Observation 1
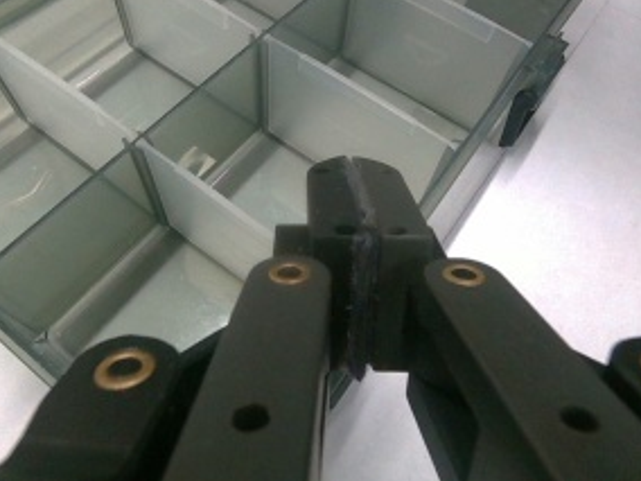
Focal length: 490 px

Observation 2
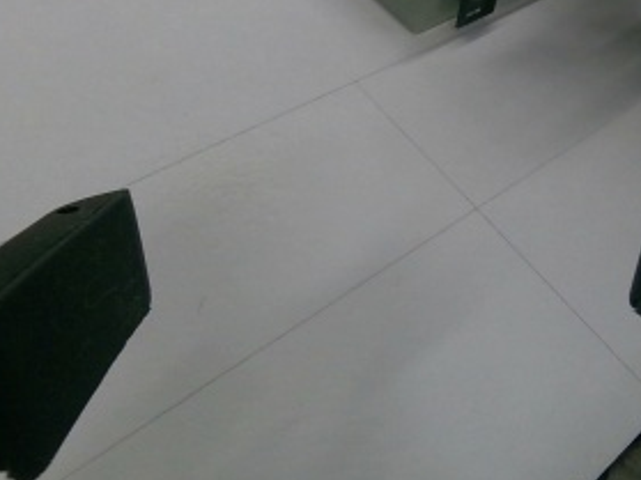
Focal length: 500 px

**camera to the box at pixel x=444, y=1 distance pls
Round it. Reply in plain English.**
Measured from the camera, the box at pixel x=444, y=1 is 26 centimeters away.

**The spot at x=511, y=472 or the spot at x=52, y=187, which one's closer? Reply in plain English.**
Of the spot at x=52, y=187 and the spot at x=511, y=472, the camera is closer to the spot at x=511, y=472.

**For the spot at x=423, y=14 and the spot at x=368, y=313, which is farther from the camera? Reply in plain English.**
When the spot at x=423, y=14 and the spot at x=368, y=313 are compared by camera distance, the farther is the spot at x=423, y=14.

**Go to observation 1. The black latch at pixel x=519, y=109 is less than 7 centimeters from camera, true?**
nope

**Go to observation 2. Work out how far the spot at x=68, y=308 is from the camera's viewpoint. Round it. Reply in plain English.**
Looking through the camera, the spot at x=68, y=308 is about 7 centimeters away.

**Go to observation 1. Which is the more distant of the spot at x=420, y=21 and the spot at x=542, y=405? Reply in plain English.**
For the spot at x=420, y=21 versus the spot at x=542, y=405, the deeper object is the spot at x=420, y=21.

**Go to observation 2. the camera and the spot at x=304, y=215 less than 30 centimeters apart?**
yep

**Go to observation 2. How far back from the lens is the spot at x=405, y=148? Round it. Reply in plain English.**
The estimated depth of the spot at x=405, y=148 from the camera is 24 centimeters.

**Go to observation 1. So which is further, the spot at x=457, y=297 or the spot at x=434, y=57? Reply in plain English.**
Of the spot at x=457, y=297 and the spot at x=434, y=57, the one farther from the camera is the spot at x=434, y=57.

